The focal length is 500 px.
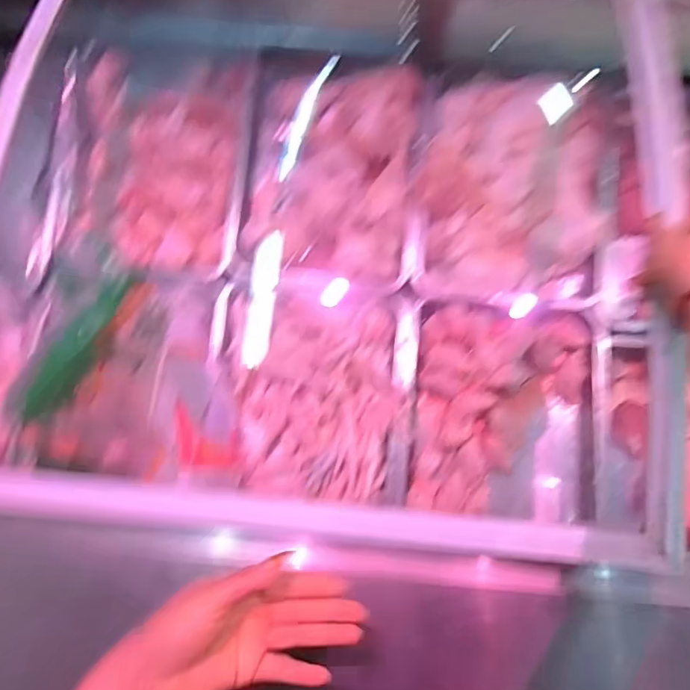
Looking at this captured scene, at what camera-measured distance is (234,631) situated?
14.71 inches

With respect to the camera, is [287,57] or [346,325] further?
[287,57]

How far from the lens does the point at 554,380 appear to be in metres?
0.775

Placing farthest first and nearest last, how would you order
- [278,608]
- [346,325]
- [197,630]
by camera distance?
[346,325] → [278,608] → [197,630]

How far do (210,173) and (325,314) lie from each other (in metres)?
0.307

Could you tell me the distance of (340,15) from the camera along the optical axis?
32.07 inches

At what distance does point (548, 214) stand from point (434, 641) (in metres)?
0.626

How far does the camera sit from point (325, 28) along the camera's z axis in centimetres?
82.7

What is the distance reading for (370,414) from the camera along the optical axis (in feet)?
2.387

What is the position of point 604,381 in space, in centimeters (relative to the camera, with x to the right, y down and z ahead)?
(37.6, 5.4, 72.0)

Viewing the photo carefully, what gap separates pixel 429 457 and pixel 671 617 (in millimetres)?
346

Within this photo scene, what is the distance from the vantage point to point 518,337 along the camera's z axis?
2.523 feet

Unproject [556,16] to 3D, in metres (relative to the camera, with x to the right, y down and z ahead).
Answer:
(0.320, -0.493, 0.782)

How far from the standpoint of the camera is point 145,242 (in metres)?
0.824

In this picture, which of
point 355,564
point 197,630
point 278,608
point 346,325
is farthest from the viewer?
point 346,325

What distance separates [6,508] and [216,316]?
0.374 metres

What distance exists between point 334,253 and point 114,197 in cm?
36.8

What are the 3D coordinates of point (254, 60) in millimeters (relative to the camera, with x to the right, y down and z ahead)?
(-146, -458, 844)

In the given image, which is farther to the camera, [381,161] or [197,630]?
[381,161]

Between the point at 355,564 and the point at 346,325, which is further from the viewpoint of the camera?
the point at 346,325

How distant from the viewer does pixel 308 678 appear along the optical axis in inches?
14.23

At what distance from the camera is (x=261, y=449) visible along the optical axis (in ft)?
2.459

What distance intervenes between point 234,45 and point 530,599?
894 millimetres
